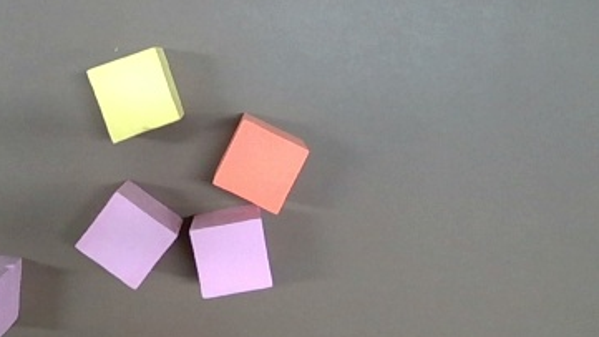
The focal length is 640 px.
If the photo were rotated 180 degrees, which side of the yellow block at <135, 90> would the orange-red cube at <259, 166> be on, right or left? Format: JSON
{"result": "left"}

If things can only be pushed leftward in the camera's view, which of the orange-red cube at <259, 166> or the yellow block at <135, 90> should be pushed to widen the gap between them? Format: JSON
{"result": "the yellow block"}

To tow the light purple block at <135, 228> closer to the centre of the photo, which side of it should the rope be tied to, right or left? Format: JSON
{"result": "right"}

